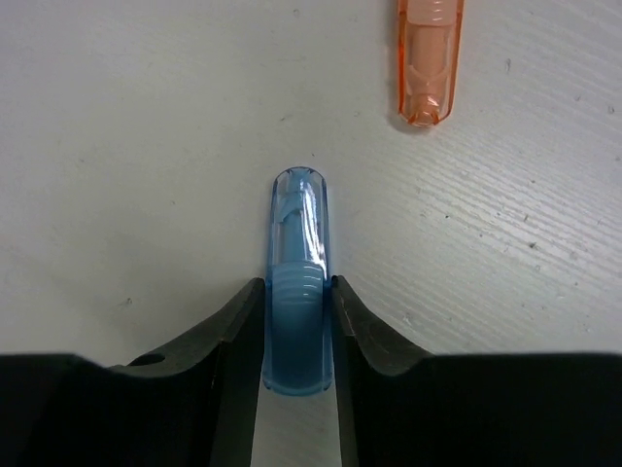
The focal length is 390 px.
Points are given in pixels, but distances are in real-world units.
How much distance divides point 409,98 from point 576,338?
4.42 inches

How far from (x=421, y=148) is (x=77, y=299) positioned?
0.508 feet

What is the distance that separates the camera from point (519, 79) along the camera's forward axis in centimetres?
15.3

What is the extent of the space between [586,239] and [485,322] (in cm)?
5.1

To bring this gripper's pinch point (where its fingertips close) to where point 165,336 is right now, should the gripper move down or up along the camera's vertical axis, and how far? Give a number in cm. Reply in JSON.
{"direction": "down", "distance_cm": 2.2}

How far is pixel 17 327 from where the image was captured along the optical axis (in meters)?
0.16

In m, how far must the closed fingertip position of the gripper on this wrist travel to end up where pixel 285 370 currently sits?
0.03

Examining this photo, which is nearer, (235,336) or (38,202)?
(235,336)

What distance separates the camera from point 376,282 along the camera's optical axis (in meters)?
0.15

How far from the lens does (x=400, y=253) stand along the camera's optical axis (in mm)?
152

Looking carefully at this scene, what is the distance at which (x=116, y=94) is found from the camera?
0.16m

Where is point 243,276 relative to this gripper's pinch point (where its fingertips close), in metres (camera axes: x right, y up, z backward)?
(-0.023, 0.003, -0.006)

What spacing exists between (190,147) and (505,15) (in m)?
0.14

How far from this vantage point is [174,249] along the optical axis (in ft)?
0.52

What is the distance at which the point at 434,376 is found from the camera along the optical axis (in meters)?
0.03

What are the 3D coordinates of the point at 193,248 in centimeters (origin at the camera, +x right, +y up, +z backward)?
(-4.9, -0.5, -15.7)

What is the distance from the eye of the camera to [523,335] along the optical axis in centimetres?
14.7

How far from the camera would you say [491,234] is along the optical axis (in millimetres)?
150

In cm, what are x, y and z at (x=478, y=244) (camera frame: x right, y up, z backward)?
(6.5, -0.3, -15.0)

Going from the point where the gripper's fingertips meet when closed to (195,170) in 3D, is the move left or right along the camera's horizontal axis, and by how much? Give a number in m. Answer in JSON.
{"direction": "left", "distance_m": 0.043}

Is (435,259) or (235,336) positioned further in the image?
(435,259)

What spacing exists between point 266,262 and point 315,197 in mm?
32

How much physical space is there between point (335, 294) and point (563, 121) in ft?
0.38

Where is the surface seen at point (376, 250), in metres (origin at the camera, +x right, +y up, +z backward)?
(0.025, -0.006, -0.152)
